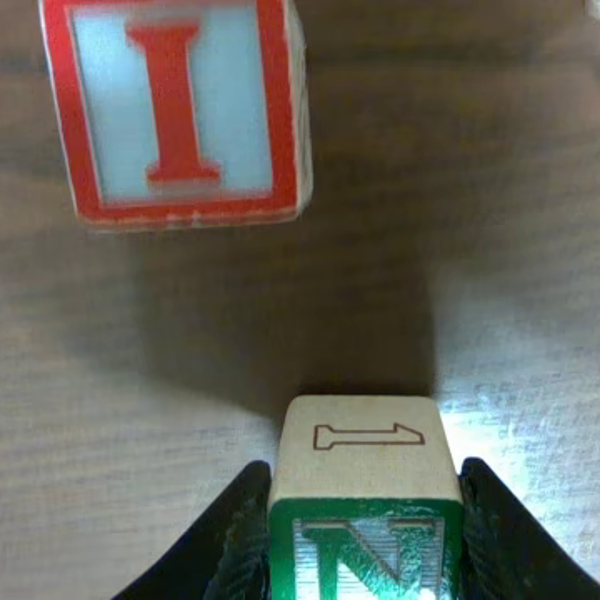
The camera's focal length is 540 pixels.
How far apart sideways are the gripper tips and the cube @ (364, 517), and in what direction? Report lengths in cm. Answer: The side-to-side move that centers the gripper on the cube @ (364, 517) is 0.2 centimetres right.
